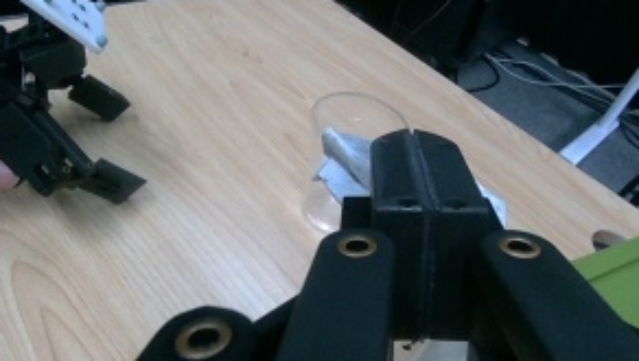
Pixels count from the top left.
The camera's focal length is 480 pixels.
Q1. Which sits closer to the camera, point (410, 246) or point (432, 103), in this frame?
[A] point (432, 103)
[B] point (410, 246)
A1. [B] point (410, 246)

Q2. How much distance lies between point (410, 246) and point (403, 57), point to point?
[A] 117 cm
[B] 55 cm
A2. [B] 55 cm

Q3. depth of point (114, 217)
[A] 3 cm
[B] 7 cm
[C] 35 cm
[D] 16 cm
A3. [C] 35 cm

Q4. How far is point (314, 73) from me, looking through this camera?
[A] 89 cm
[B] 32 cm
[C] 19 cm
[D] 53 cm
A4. [D] 53 cm

